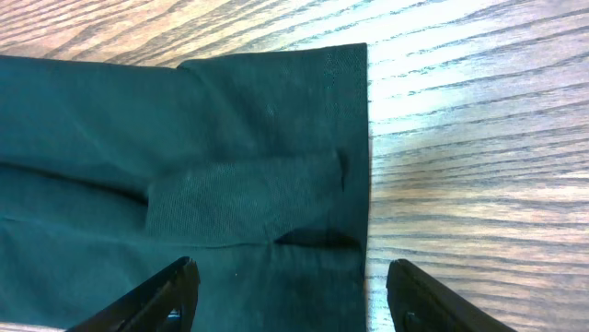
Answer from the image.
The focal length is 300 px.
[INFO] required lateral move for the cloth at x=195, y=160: left
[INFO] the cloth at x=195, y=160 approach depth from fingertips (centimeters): 8
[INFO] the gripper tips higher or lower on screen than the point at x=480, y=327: higher
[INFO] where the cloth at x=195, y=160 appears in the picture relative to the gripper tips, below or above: above
